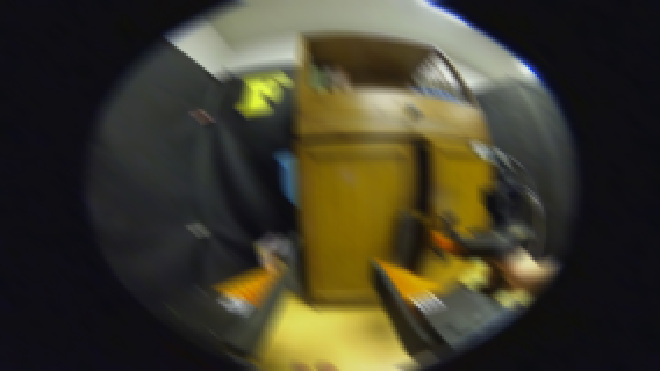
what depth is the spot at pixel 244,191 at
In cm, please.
79.5
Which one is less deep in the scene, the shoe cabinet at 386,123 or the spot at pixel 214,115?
shoe cabinet at 386,123
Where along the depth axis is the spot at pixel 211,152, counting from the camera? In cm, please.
74.6
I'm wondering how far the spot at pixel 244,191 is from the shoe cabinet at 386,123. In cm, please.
76.5
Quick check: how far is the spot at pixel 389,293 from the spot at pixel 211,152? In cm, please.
102.1
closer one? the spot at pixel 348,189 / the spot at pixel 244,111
spot at pixel 348,189
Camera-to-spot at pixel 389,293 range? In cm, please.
8.7
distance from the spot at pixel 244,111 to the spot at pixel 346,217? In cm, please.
86.4
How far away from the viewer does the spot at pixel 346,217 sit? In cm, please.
37.0
